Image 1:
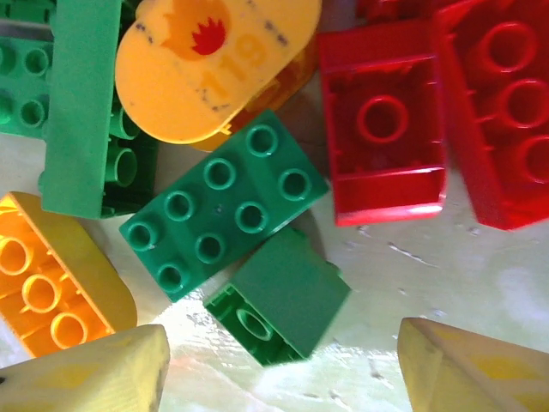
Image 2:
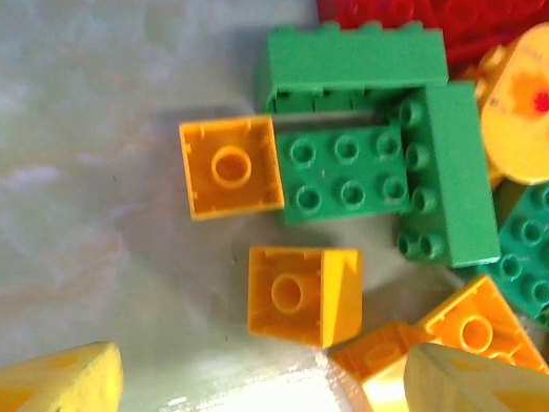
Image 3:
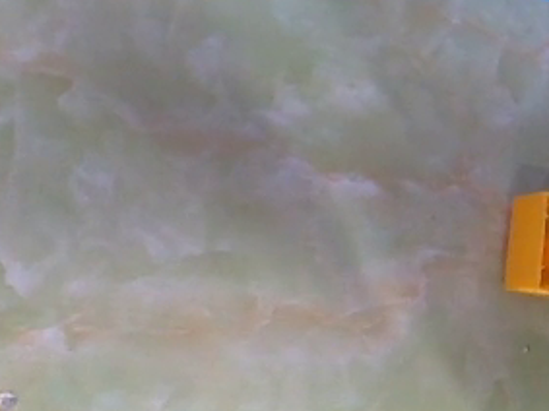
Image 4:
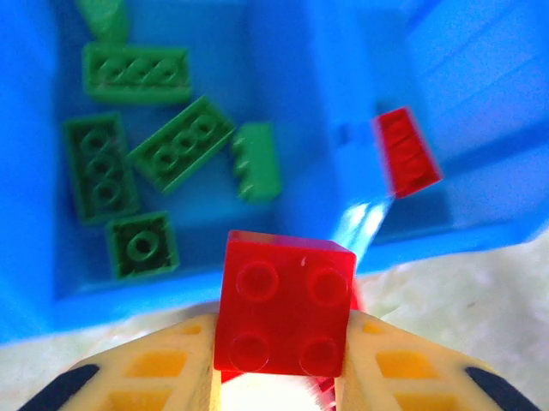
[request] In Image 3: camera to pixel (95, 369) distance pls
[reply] 8.8 in.
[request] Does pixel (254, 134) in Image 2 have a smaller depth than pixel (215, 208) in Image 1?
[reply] No.
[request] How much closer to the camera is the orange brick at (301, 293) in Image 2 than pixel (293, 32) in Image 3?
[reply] 4.1 in.
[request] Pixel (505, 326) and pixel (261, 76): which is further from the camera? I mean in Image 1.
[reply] Pixel (505, 326).
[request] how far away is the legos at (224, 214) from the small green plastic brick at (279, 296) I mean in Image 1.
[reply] 1.2 in.
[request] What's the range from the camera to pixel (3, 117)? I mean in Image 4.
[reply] 5.4 in.
